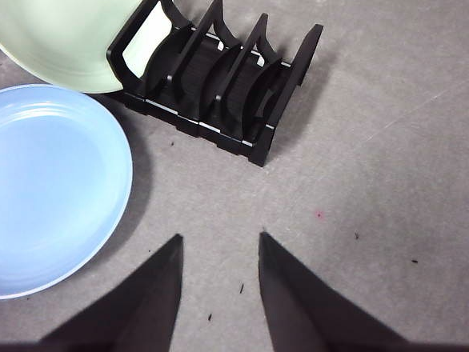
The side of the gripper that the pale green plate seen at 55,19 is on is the left.
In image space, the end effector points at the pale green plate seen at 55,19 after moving up.
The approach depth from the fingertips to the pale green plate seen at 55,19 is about 10.3 in.
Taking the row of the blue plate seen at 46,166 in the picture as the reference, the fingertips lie below it.
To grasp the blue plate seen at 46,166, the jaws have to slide left.
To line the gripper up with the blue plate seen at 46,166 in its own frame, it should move 6.5 in left and 2.4 in down.
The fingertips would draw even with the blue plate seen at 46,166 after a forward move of 8.6 in.
